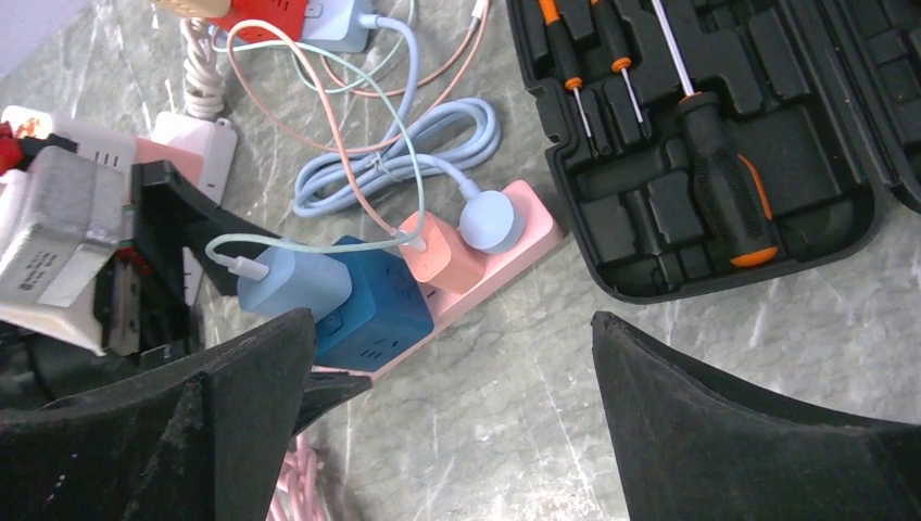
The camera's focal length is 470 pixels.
Which word, left or right, makes 'the dark blue cube adapter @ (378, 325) is not to the ___ of the gripper' false from the camera's view?

left

If the gripper slid straight sideways into the dark blue cube adapter, which side of the dark blue cube adapter, as the camera sees it, would not take the hit, left or right?

left

If the robot collected items in top-down order as shown in the photo, which of the dark blue cube adapter or the grey round plug would be collected later?

the dark blue cube adapter

